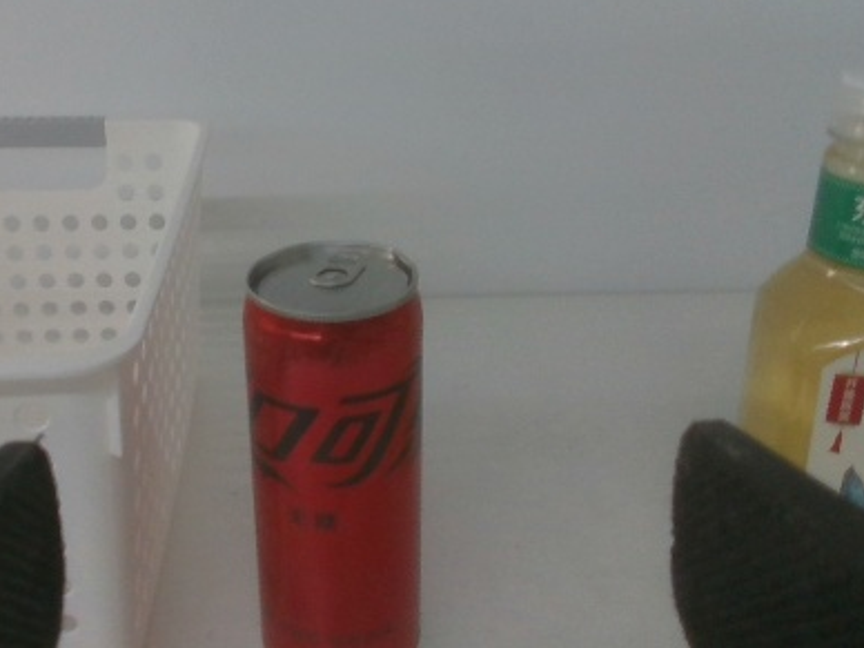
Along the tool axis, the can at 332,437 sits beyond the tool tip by 15.3 cm.
